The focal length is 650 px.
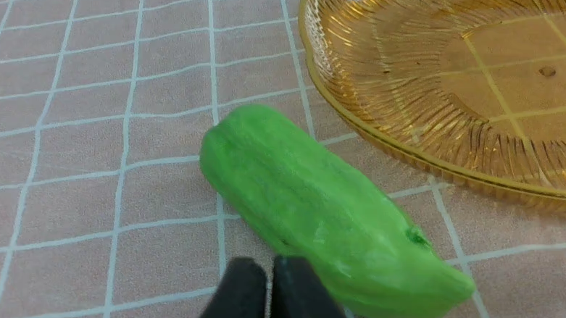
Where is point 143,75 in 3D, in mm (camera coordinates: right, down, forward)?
(-81, -48, 375)

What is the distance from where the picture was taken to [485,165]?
295 mm

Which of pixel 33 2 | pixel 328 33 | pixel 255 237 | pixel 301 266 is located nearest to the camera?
pixel 301 266

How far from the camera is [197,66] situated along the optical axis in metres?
0.376

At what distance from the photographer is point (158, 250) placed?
279mm

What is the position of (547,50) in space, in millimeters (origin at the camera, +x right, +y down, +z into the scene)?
(139, -57, 351)

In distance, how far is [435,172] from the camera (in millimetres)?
265

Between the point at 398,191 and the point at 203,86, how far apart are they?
0.130m

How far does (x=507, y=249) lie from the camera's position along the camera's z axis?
10.37 inches

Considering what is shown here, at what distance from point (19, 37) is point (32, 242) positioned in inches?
7.29

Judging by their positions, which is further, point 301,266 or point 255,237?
point 255,237

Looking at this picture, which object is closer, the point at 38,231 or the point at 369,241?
the point at 369,241

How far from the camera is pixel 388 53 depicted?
14.22 inches

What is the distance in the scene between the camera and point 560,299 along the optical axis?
0.245m

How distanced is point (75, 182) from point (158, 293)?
3.32 inches

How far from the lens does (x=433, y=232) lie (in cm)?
27.3

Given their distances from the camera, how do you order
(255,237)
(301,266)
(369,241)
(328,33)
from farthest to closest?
(328,33)
(255,237)
(369,241)
(301,266)

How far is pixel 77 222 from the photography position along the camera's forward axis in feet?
0.972

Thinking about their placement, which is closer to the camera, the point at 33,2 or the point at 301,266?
the point at 301,266

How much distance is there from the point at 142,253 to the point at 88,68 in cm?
15.3

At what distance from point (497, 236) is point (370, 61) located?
0.127 meters

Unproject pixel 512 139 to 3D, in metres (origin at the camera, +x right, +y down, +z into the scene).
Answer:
(0.105, -0.009, 0.305)

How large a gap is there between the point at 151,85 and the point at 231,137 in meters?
0.113
